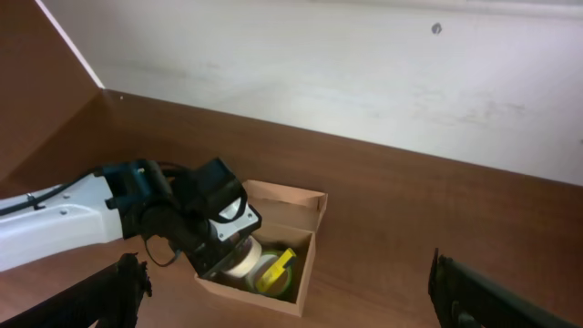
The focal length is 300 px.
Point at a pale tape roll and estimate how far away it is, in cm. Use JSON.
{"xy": [240, 270], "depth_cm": 56.4}
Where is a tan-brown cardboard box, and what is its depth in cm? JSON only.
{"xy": [290, 206], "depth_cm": 70.4}
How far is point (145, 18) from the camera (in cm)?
75.4
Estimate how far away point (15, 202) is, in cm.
27.0
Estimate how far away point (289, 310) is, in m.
0.545
